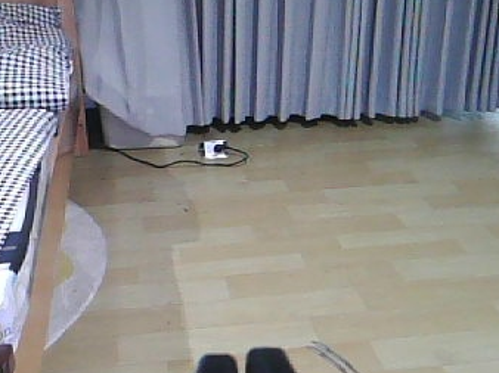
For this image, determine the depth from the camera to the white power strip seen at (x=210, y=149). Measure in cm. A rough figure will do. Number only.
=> 276
